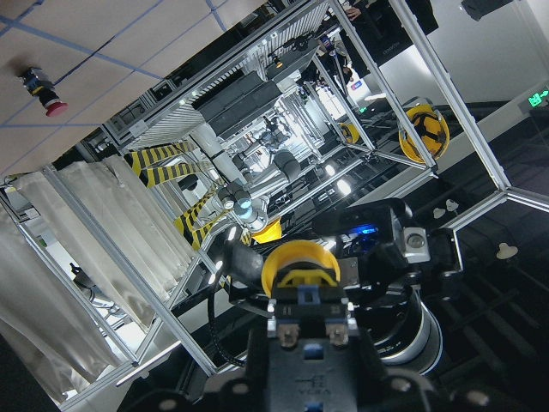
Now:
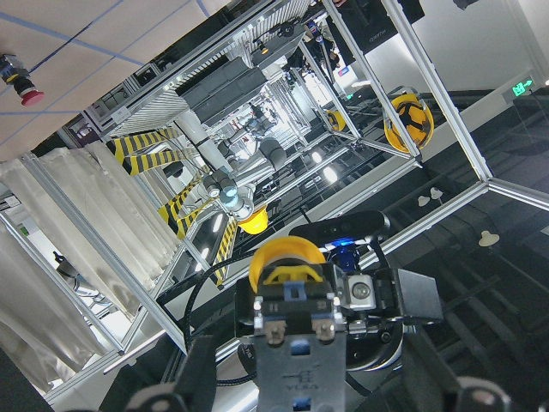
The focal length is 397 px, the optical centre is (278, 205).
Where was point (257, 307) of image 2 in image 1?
moved
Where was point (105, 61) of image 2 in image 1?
[125, 75]
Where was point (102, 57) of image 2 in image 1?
[123, 71]
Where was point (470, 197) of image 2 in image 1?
[488, 207]
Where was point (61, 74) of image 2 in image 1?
[83, 87]
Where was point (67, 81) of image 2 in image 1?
[88, 95]
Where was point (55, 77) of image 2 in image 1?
[77, 90]
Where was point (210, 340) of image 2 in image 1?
moved
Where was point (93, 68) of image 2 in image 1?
[113, 81]
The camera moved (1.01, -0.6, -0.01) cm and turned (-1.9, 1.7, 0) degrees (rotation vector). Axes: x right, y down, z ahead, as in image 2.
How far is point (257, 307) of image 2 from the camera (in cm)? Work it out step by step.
In image 1: it moved, so can't triangulate
Depth ~ 19.0 cm
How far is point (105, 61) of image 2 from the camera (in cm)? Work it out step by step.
In image 1: (125, 75)
Lens distortion: small
With the camera's turn undone = (125, 75) rotated by (1.9, -1.7, 0) degrees = (109, 59)
Disparity in x = 109 - 105 = 4 px, too small to triangulate
Depth ~ 85.6 cm
